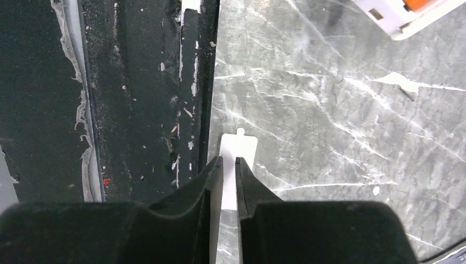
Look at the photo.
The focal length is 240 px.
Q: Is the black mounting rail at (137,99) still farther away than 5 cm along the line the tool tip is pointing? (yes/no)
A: No.
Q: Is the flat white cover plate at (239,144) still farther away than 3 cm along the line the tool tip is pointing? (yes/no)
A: No.
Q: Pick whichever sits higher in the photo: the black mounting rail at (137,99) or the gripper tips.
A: The black mounting rail at (137,99).
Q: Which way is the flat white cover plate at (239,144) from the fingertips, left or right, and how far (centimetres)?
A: 0.7 to the right
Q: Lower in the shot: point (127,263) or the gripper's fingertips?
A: Point (127,263).
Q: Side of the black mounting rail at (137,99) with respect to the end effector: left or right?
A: left
